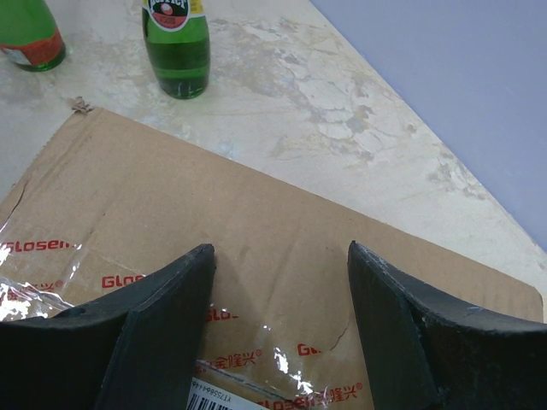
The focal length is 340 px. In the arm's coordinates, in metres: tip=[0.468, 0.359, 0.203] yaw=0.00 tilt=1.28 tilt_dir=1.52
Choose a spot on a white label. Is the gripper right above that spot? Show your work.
White label: pixel (206, 396)
Spot straight below the gripper: (276, 252)
Gap right in the image ≈ -0.027 m
Gap up in the image ≈ -0.057 m
Image right, in the arm's axes = (cos(yaw), sin(yaw)) = (cos(0.00), sin(0.00)) = (1.000, 0.000)
Image up, in the arm's axes = (-sin(yaw), cos(yaw)) = (0.000, 1.000)
Move = gap right · image right + gap up · image up = -0.027 · (1.000, 0.000) + (-0.057) · (0.000, 1.000) = (-0.027, -0.057) m
Target = tip + move = (0.468, 0.359) + (-0.027, -0.057) = (0.441, 0.302) m
Distance to move = √((-0.027)² + (-0.057)²) = 0.063 m
Lined up (within 0.02 m)? 0.063 ≥ 0.02, so no
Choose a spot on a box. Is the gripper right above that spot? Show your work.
Box: pixel (118, 196)
Spot straight below the gripper: (276, 252)
Gap right in the image ≈ -0.074 m
Gap up in the image ≈ 0.024 m
Image right, in the arm's axes = (cos(yaw), sin(yaw)) = (cos(0.00), sin(0.00)) = (1.000, 0.000)
Image up, in the arm's axes = (-sin(yaw), cos(yaw)) = (0.000, 1.000)
Move = gap right · image right + gap up · image up = -0.074 · (1.000, 0.000) + 0.024 · (0.000, 1.000) = (-0.074, 0.024) m
Target = tip + move = (0.468, 0.359) + (-0.074, 0.024) = (0.394, 0.383) m
Distance to move = √((-0.074)² + 0.024²) = 0.078 m
Lined up (within 0.02 m)? 0.078 ≥ 0.02, so no
